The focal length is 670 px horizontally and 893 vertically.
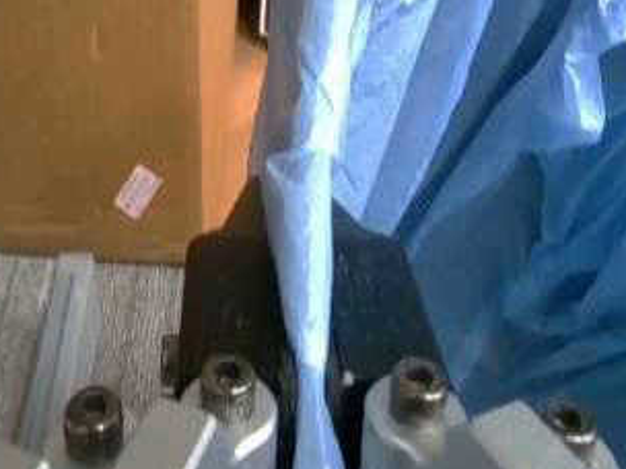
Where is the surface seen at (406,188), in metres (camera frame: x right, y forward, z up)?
(0.026, 0.199, 0.010)

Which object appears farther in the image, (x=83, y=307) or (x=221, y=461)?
(x=83, y=307)

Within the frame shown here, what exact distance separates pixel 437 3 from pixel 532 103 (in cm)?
4.7

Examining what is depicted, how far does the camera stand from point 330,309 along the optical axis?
0.359 ft

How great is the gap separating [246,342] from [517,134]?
13.4 cm

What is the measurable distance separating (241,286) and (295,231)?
14 mm

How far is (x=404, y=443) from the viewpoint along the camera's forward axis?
9.3cm

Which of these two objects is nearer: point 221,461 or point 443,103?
point 221,461

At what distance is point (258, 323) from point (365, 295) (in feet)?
0.06

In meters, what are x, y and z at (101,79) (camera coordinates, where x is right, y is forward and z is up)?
(-0.179, 0.545, 0.099)

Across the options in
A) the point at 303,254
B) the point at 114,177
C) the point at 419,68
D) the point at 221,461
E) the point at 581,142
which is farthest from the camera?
the point at 114,177

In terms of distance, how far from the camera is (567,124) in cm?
20.8

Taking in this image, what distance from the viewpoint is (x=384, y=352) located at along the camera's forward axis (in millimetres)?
105

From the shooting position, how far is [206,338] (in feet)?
0.35

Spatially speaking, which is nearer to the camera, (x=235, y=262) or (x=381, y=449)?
(x=381, y=449)

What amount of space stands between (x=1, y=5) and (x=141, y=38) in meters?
0.11

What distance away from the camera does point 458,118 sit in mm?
209

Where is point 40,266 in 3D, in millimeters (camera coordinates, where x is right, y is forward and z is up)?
(-277, 648, -24)

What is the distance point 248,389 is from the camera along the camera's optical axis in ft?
0.31

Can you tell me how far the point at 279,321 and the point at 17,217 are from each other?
0.58m

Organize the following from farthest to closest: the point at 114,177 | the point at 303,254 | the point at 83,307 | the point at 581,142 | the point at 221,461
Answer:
the point at 114,177 > the point at 83,307 > the point at 581,142 > the point at 303,254 > the point at 221,461

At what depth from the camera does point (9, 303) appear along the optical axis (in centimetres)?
61.8

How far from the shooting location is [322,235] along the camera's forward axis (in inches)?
4.32
